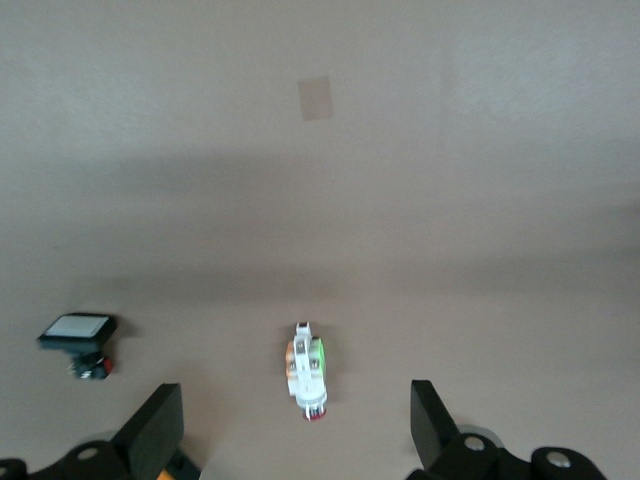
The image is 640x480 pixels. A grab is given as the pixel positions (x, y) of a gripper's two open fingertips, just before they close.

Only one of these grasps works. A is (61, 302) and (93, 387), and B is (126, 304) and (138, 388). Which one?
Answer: A

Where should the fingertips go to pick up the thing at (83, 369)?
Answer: [[82, 382], [103, 307]]

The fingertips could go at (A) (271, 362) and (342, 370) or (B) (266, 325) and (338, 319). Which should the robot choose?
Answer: A

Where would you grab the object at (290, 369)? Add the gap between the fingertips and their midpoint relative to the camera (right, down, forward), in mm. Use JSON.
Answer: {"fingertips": [[280, 371], [337, 364]], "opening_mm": 52, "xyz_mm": [-13, 111, 350]}

